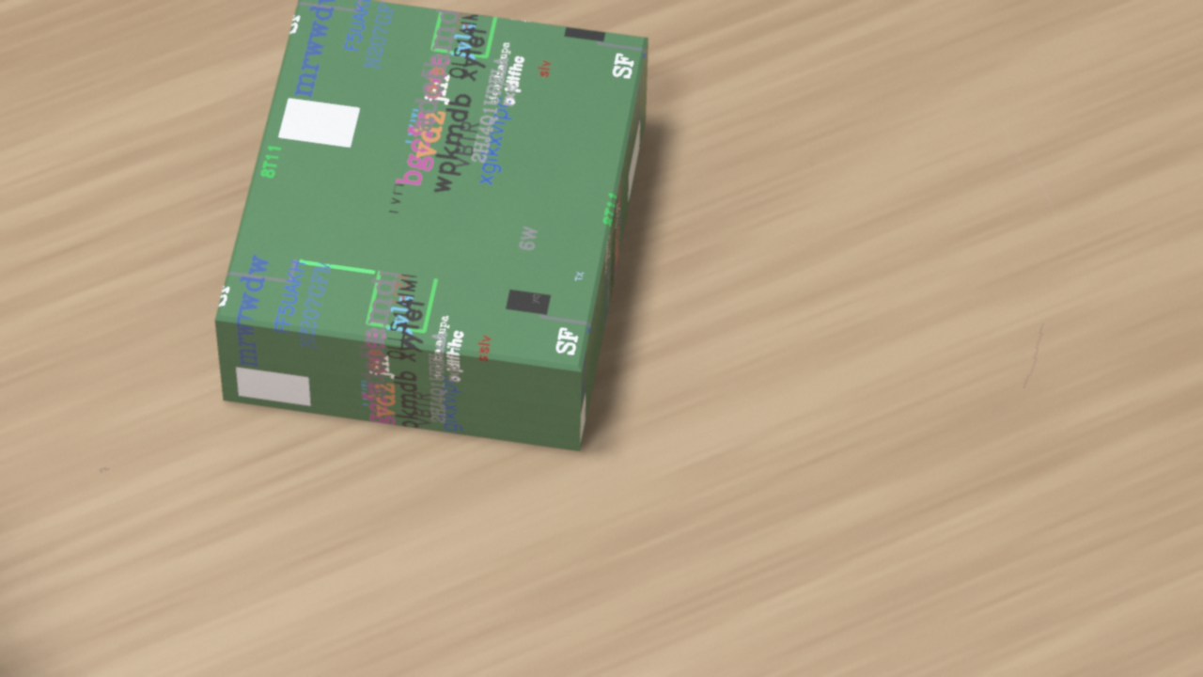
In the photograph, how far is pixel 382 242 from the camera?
2.828 ft

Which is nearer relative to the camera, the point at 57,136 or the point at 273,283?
the point at 273,283

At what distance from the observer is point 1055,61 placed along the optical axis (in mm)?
927

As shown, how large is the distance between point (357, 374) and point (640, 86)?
8.5 cm

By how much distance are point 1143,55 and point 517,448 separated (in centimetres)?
16.4

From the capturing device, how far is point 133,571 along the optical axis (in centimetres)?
85.3

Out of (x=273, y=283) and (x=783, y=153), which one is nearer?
(x=273, y=283)

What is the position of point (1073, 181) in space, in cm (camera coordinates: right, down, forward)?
(9.7, -3.2, 90.9)

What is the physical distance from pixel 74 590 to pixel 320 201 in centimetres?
9.0

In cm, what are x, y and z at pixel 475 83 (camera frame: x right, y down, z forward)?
(-2.5, -5.1, 88.5)

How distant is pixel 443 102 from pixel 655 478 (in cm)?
8.7

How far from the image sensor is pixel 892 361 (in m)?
0.883

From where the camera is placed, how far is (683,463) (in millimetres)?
868

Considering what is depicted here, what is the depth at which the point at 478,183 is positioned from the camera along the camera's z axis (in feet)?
2.855

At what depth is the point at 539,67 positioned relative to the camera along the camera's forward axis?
887 millimetres

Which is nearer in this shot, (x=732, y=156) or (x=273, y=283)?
(x=273, y=283)

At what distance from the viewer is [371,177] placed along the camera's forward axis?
2.857 feet
